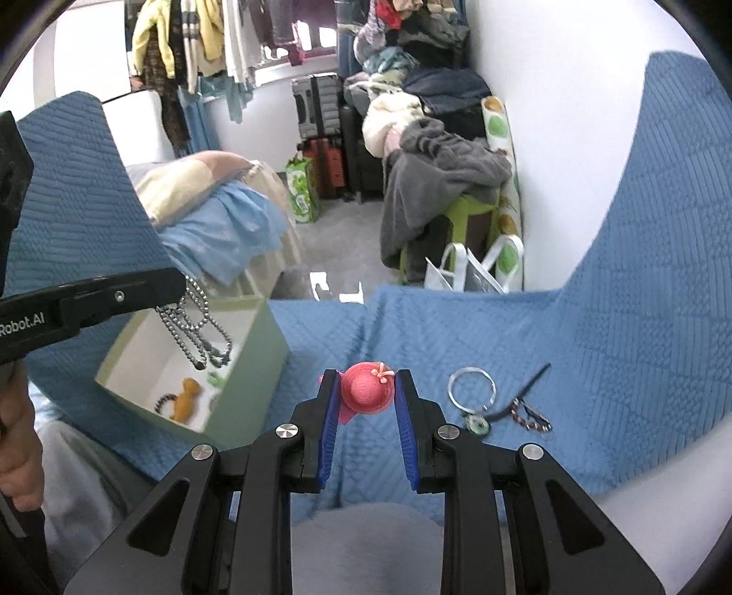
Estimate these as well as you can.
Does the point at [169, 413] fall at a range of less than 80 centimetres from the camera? yes
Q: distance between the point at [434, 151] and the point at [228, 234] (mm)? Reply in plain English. The distance of the point at [434, 151] from the point at [228, 234] is about 585 millimetres.
